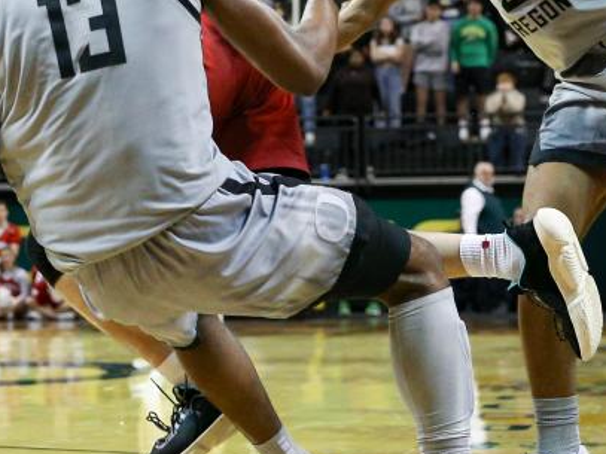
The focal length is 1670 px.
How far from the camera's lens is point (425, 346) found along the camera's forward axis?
3973 mm

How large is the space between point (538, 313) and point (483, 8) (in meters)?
15.0

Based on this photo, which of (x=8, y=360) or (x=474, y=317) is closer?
(x=8, y=360)

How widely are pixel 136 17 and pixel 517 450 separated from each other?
9.70 ft

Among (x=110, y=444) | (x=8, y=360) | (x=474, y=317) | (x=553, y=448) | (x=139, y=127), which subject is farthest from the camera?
(x=474, y=317)

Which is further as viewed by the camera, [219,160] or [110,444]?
[110,444]

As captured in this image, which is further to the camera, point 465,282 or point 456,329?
point 465,282

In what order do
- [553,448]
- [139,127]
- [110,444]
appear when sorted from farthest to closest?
[110,444] > [553,448] > [139,127]

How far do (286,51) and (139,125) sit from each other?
14.8 inches

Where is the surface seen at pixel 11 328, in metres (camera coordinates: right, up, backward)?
(-2.76, -0.96, -15.66)

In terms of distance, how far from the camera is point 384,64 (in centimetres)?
1876

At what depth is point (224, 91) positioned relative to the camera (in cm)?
501

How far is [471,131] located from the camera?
18.0 meters

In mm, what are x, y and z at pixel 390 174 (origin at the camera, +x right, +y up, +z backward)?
(948, 566, -18134)

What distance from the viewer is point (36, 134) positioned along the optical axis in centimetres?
374

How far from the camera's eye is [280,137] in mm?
5116

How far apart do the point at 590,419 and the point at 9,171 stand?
3.89 meters

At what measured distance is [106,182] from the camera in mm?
3694

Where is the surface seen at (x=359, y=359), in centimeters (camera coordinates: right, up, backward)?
(36, -86, -1090)

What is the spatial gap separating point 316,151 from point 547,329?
13841 millimetres

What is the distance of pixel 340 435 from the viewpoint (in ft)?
21.7

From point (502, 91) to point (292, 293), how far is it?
1437cm

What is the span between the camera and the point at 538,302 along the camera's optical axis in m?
4.41
